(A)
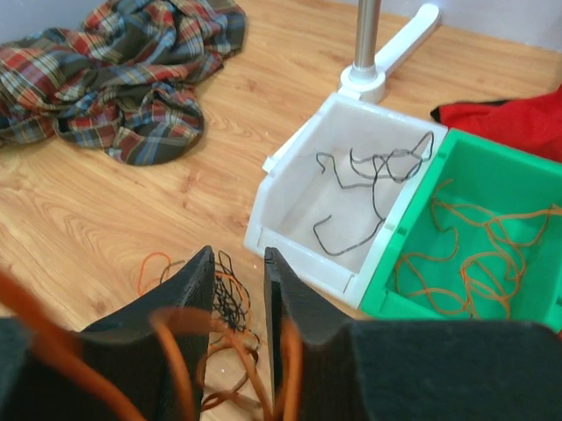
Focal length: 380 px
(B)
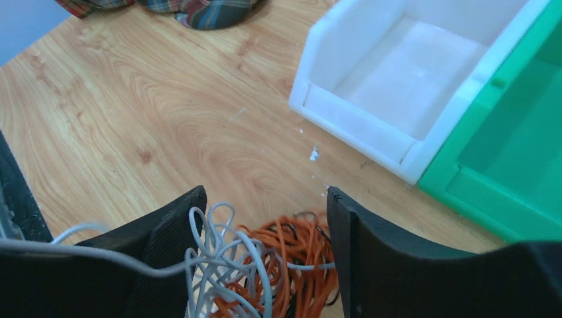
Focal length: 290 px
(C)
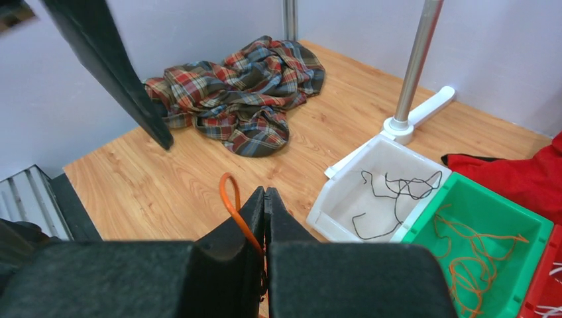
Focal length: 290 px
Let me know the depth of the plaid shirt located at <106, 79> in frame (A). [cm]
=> 45.6
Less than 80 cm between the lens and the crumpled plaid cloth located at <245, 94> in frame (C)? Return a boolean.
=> True
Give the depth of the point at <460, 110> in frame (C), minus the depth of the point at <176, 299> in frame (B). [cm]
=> 49.8
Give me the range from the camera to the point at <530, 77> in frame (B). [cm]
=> 23.8
